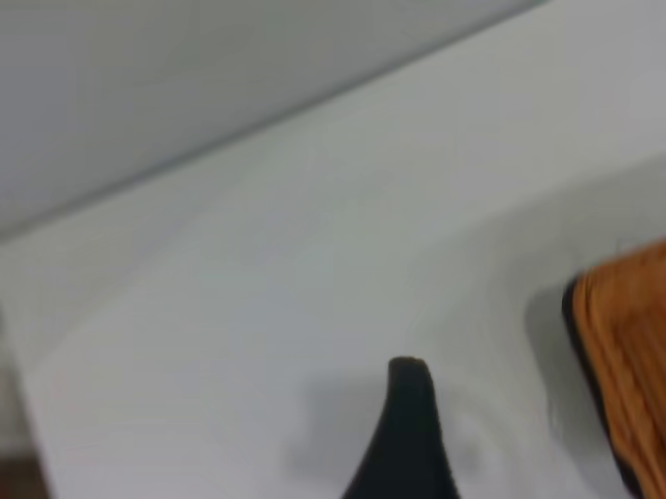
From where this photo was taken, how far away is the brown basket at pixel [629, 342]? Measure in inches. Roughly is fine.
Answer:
21
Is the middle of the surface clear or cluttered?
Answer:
Mostly clear
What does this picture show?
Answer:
A blurry close view of a pale surface, with a ribbed orange-brown object with a dark edge partly in view at the right and a dark gripper finger at the bottom.
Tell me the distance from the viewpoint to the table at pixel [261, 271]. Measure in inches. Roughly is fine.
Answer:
25
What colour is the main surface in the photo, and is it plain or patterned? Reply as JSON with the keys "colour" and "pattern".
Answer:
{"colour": "white", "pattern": "plain"}
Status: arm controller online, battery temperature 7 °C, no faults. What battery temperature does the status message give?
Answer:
The battery temperature is 7 °C.
